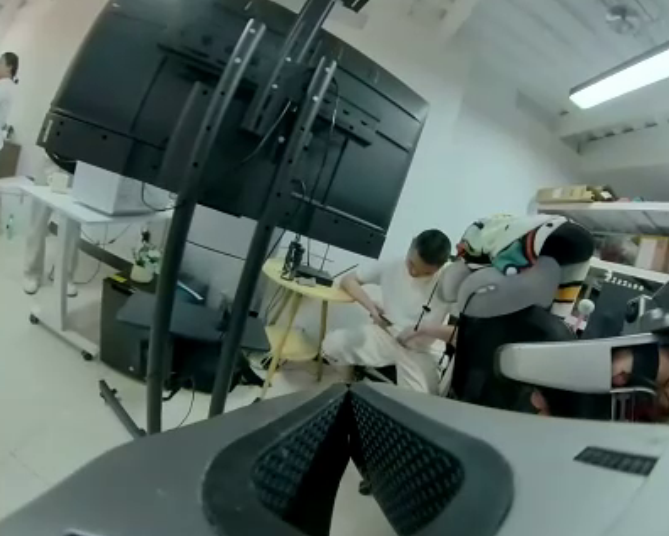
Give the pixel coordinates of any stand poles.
(x=171, y=256)
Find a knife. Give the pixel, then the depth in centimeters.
I don't see a knife.
